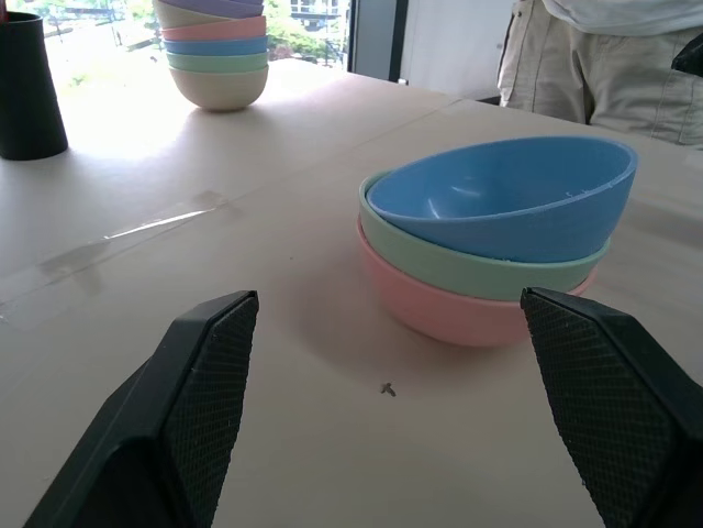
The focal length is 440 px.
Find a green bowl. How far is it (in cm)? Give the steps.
Pixel: (189, 63)
Endpoints: (169, 62), (267, 63)
Apparent span = √((267 - 169)² + (63 - 62)²) = 98 px
Real span ≈ 11.5 cm
Depth = focal length × real span / apparent span = 440 × 11.5 / 98 = 51.6 cm
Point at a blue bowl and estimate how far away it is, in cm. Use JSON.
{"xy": [531, 215], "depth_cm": 18.1}
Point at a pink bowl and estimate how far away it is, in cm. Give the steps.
Pixel: (245, 28)
Endpoints: (164, 39), (266, 25)
Apparent span = √((266 - 164)² + (39 - 25)²) = 103 px
Real span ≈ 11.6 cm
Depth = focal length × real span / apparent span = 440 × 11.6 / 103 = 49.6 cm
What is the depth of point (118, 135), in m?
0.506
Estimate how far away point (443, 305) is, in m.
0.207
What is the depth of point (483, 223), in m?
0.184
